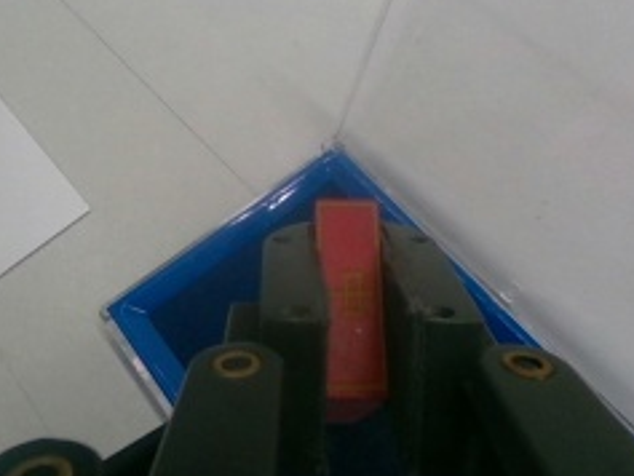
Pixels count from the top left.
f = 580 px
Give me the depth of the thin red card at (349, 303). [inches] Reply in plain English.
3.7 inches.
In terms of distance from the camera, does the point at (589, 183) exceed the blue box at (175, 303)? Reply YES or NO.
YES
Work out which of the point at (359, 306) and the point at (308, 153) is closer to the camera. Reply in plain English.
It's the point at (359, 306).
